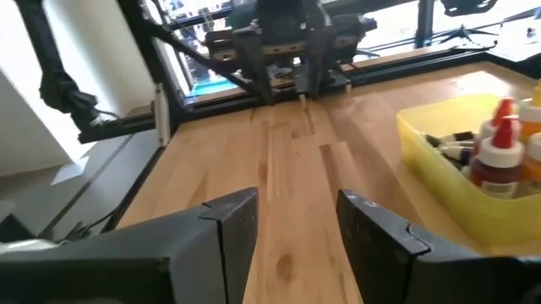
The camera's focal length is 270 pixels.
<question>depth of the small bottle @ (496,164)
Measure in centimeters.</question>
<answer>22.3 cm</answer>
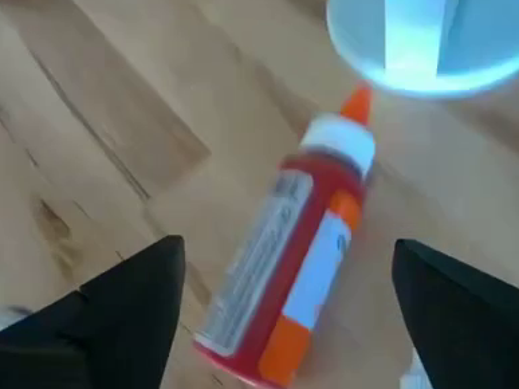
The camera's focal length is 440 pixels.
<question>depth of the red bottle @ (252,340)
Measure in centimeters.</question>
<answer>13.0 cm</answer>
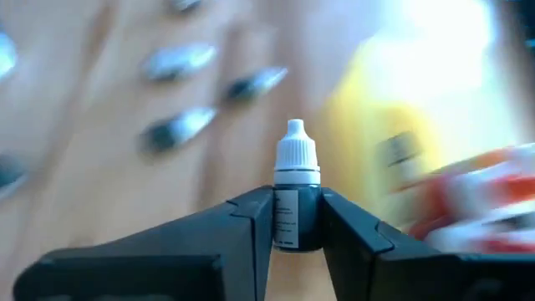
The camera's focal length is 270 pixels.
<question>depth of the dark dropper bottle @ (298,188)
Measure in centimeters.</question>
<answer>9.4 cm</answer>
